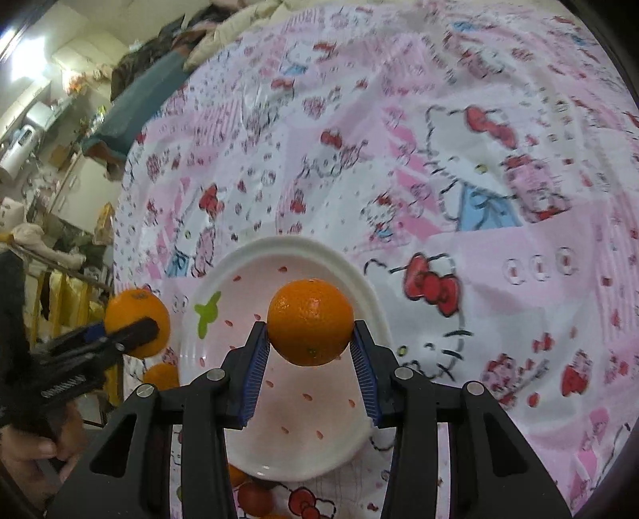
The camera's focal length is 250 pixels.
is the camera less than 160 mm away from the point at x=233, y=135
No
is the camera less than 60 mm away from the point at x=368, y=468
No
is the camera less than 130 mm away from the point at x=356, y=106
No
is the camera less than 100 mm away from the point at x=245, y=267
No
